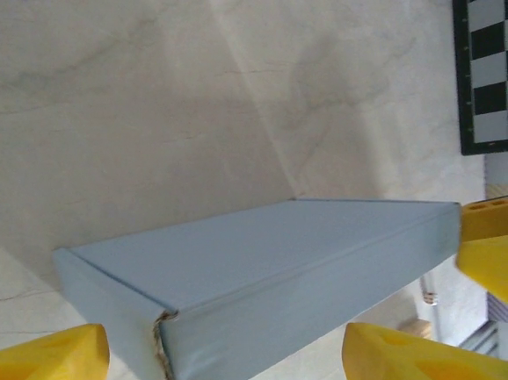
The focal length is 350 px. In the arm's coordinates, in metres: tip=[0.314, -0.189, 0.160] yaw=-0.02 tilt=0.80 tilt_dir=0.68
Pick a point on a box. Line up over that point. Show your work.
Box: pixel (202, 303)
Spot straight below the gripper: (211, 336)
Offset right in the picture ≈ -0.002 m
Offset up in the picture ≈ 0.009 m
Picture right, in the arm's axes = (cos(yaw), sin(yaw)) = (cos(-0.02), sin(-0.02)) = (1.000, -0.020)
Picture up, in the arm's axes = (-sin(yaw), cos(yaw)) = (0.020, 1.000)
Move = offset right × picture right + offset up × picture up = -0.002 × (1.000, -0.020) + 0.009 × (0.020, 1.000) = (-0.002, 0.009) m
Target = tip + move = (0.314, -0.189) + (-0.002, 0.009) = (0.312, -0.180) m
Length of the move = √((-0.002)² + 0.009²) = 0.009 m
Lined up before moving (within 0.02 m)? 0.009 < 0.02, so yes
